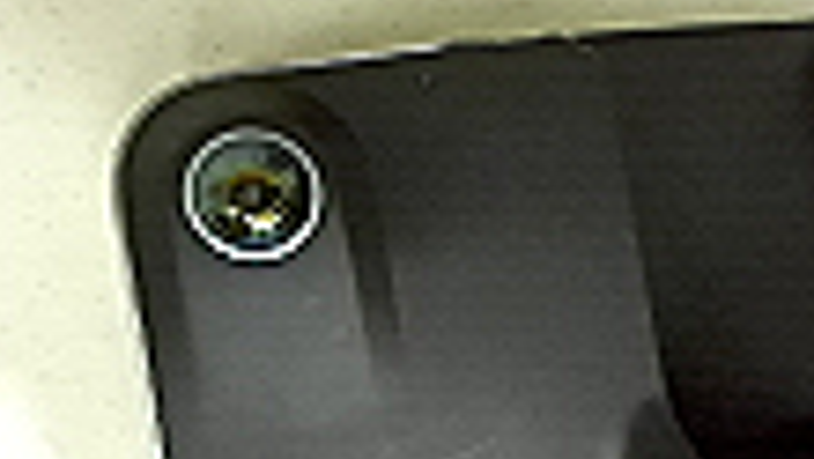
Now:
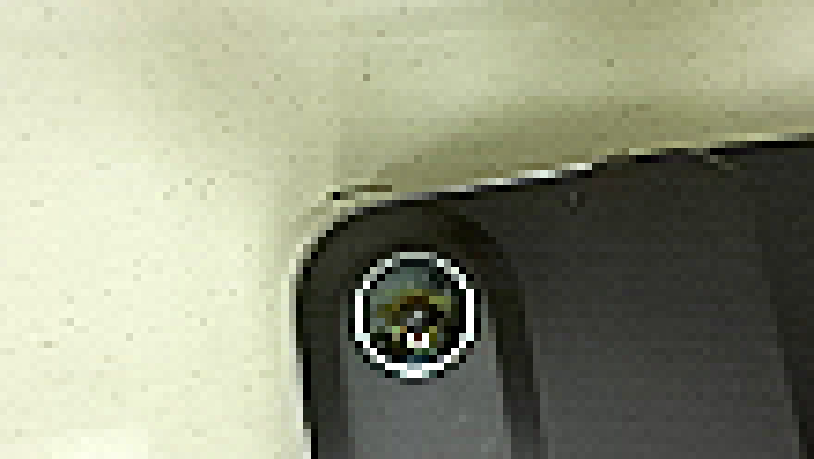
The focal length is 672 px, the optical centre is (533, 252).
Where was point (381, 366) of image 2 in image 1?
[219, 252]
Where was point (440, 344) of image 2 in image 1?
[282, 226]
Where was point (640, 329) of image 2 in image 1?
[496, 212]
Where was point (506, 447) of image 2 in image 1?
[360, 331]
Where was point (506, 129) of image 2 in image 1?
[379, 22]
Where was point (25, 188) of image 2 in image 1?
out of view
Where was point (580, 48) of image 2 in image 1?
out of view
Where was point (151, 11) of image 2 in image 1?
out of view
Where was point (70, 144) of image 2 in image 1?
out of view
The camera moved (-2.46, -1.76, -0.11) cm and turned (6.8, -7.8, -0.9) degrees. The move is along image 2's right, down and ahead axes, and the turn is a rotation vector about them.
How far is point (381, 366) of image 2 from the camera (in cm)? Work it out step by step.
In image 1: (219, 252)
Lens distortion: small
Without the rotation = (219, 252) rotated by (-6.8, 7.8, 0.9) degrees = (322, 326)
Parallax in x = 322 - 381 = -59 px
Pixels from centre = 322 - 533 = -211 px
Depth = (focal length * move right - pixels from centre * move ahead) / parallax = (672 * (-2.46) - (-211) * (-0.11)) / (-59) = (-1653.12 - 23.21) / (-59) = -1676.33 / (-59) = 28.4 cm
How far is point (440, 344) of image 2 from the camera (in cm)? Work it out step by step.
In image 1: (282, 226)
Lens distortion: small
Without the rotation = (282, 226) rotated by (-6.8, 7.8, 0.9) degrees = (381, 302)
Parallax in x = 381 - 440 = -59 px
Pixels from centre = 381 - 533 = -152 px
Depth = (focal length * move right - pixels from centre * move ahead) / parallax = (672 * (-2.46) - (-152) * (-0.11)) / (-59) = (-1653.12 - 16.72) / (-59) = -1669.84 / (-59) = 28.3 cm
